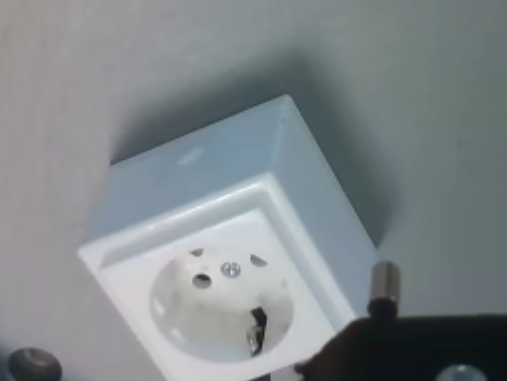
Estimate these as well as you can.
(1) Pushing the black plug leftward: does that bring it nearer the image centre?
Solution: yes
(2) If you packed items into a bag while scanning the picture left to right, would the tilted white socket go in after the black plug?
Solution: no
